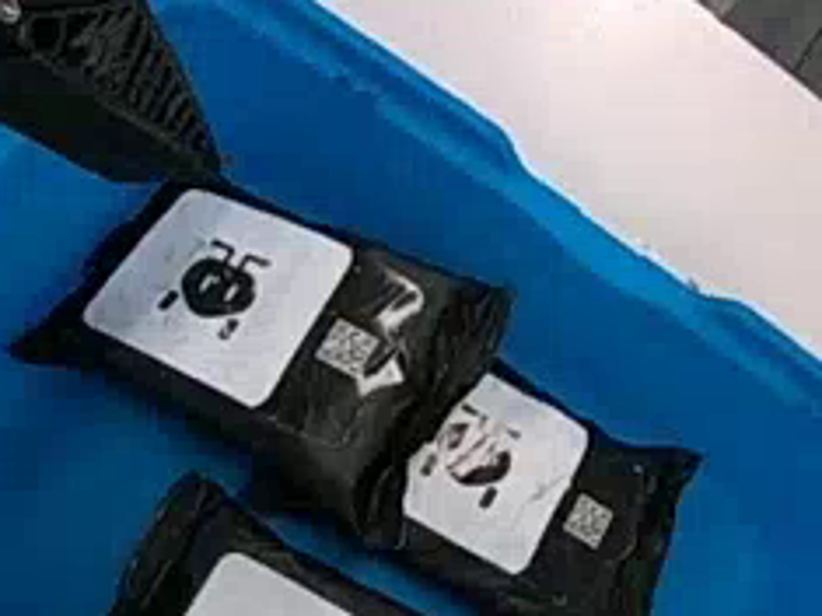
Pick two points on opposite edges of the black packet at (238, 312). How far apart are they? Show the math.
Actual size ≈ 12.1 cm
Opposite edges: (103, 242), (441, 419)
Size in the image = √((441 − 103)² + (419 − 242)²) = 382 px
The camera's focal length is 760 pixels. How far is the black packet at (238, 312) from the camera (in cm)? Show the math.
Distance from the camera = focal length × actual size / size in the image = 760 × 12.1 / 382 = 24.1 cm
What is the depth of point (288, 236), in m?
0.237
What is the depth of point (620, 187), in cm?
33.6
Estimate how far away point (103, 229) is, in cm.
24.0
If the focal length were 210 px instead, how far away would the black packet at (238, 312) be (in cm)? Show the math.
Distance from the camera = focal length × actual size / size in the image = 210 × 12.1 / 382 = 6.7 cm
